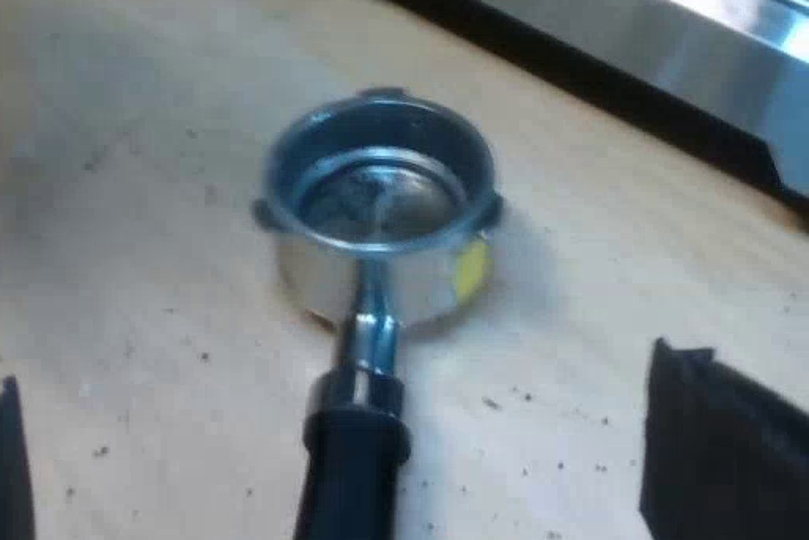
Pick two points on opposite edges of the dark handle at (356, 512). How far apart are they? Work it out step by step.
Physical size ≈ 2.0 cm
Edges: (300, 505), (392, 517)
Size in pixels = √((392 − 300)² + (517 − 505)²) = 93 px
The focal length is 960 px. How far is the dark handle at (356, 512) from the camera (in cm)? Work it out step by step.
Distance = focal length × physical size / size in pixels = 960 × 2.0 / 93 = 20.6 cm
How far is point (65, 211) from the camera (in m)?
0.29
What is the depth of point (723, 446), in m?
0.09
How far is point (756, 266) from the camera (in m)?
0.27
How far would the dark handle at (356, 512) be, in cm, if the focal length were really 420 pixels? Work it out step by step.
Distance = focal length × physical size / size in pixels = 420 × 2.0 / 93 = 9.0 cm
